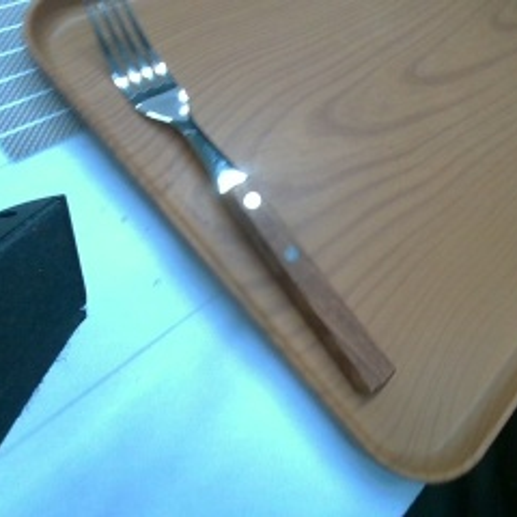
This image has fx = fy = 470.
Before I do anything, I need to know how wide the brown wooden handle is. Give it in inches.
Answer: 0.7 inches
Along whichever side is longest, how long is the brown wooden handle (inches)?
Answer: 4.0 inches
